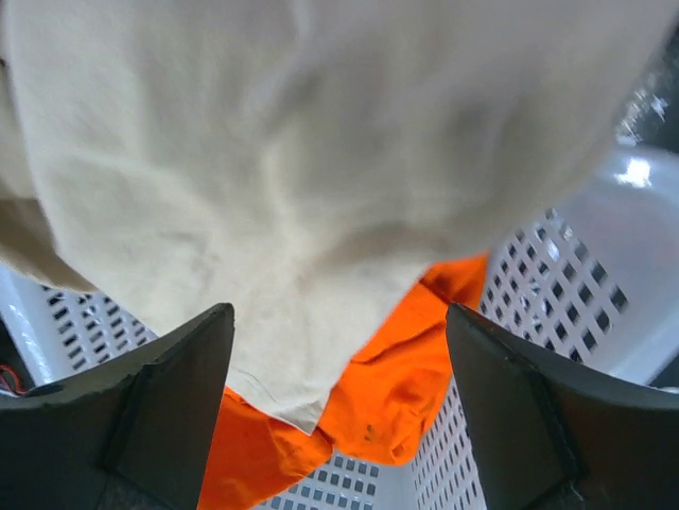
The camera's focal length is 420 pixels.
(1) How much more distant from the viewpoint is the spot at column 393, row 404 than the spot at column 22, row 28?
1) 4.8 cm
2) 18.4 cm
3) 9.4 cm
Solution: 2
(2) From where the camera sits, does the spot at column 121, row 389 lie nearer than the spot at column 256, row 417?
1) Yes
2) No
Solution: 1
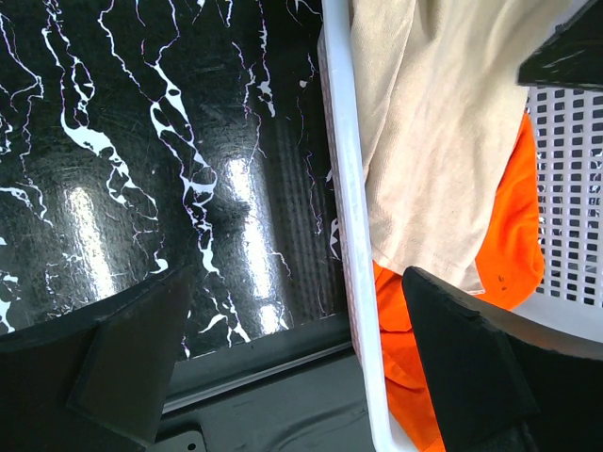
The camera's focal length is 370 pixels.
(3) How much more distant from the viewpoint is the spot at column 140, row 185 than the spot at column 540, row 430?
1) 9.8 cm
2) 5.1 cm
3) 36.3 cm
4) 18.9 cm
Solution: 4
(4) From where the camera sits, does the spot at column 257, row 226 lie nearer than the spot at column 357, row 427?
1) No
2) Yes
Solution: 2
